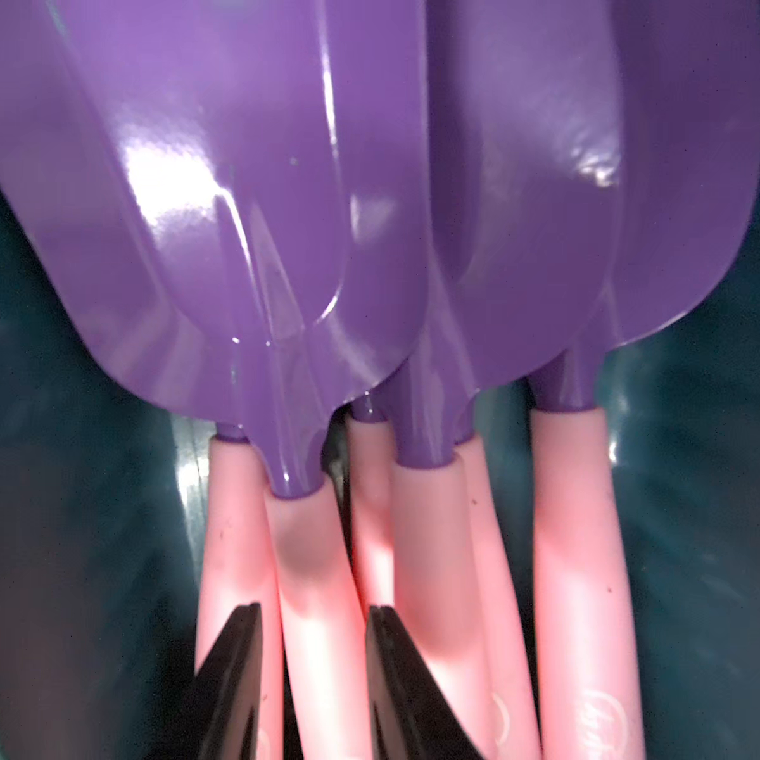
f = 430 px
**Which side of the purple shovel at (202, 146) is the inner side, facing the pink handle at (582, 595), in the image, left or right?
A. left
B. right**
B.

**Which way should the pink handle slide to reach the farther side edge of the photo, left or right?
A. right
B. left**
B.

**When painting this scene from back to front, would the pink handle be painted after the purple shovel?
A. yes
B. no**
B.

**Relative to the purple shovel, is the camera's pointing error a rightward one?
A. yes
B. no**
A.

